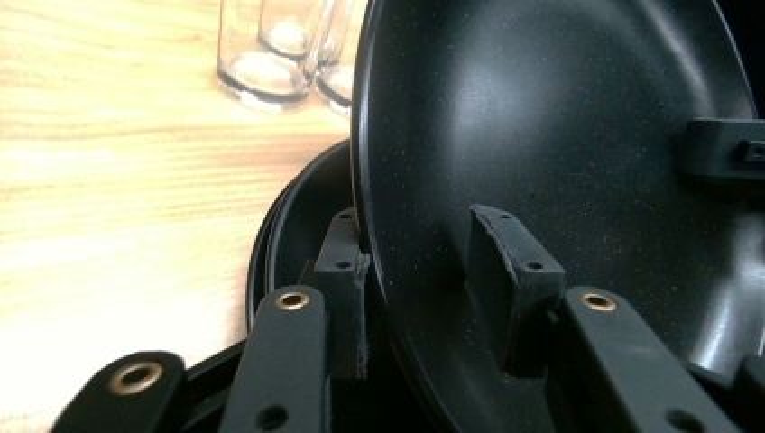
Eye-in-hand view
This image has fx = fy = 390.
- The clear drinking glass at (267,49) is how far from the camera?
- 8.3 in
